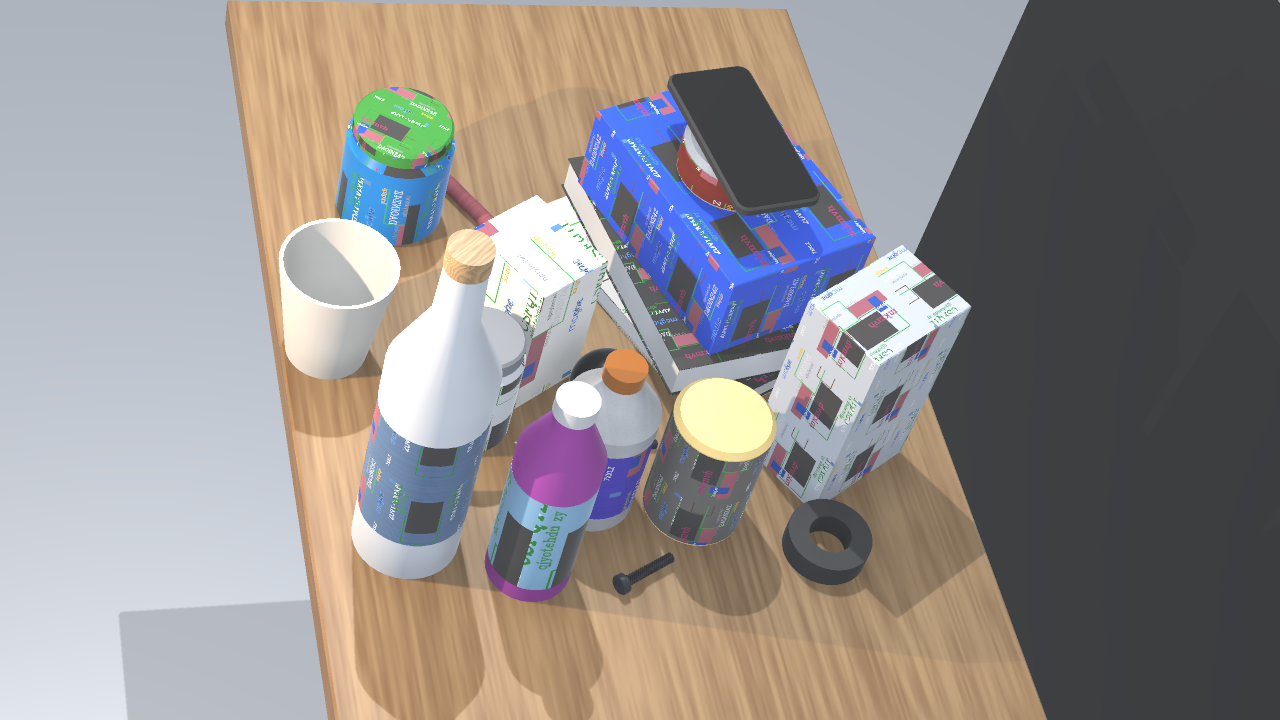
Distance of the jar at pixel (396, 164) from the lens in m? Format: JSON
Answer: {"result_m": 1.68}
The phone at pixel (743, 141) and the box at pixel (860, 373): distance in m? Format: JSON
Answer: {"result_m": 0.21}
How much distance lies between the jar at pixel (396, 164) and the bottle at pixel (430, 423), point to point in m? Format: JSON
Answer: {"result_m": 0.32}
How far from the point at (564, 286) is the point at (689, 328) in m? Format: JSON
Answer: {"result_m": 0.14}
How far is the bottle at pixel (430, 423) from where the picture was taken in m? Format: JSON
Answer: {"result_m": 1.43}
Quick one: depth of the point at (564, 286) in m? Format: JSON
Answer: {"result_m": 1.59}
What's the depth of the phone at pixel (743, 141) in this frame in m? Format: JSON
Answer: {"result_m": 1.66}
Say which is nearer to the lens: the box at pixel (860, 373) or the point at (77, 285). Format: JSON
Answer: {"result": "box at pixel (860, 373)"}
